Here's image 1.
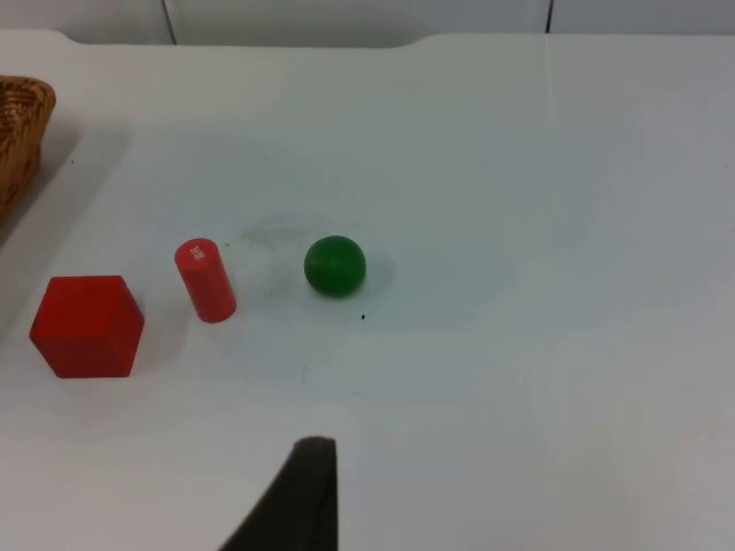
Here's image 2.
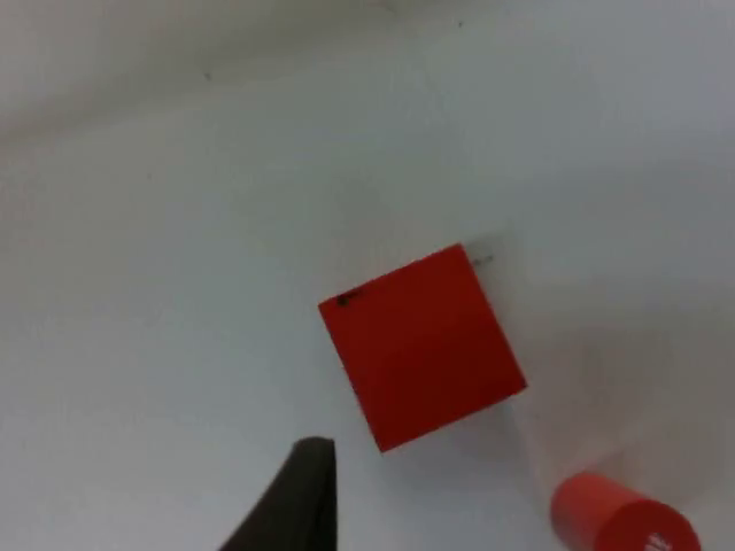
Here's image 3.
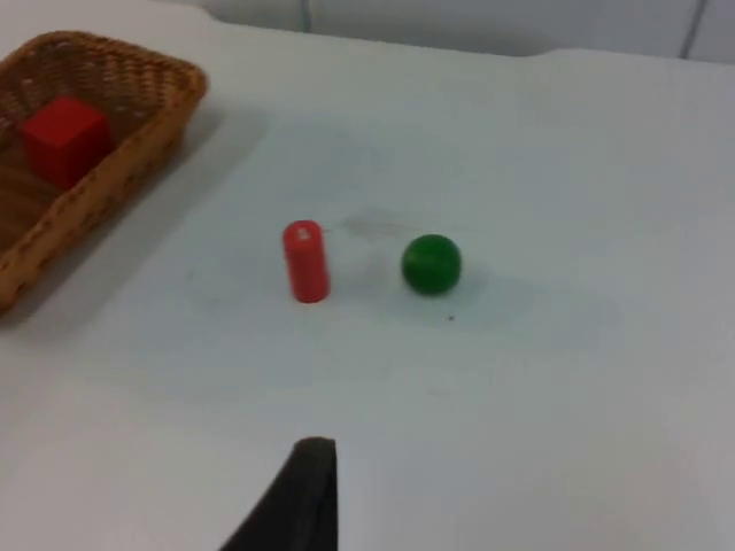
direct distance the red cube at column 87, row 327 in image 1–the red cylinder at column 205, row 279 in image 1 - 7.8 centimetres
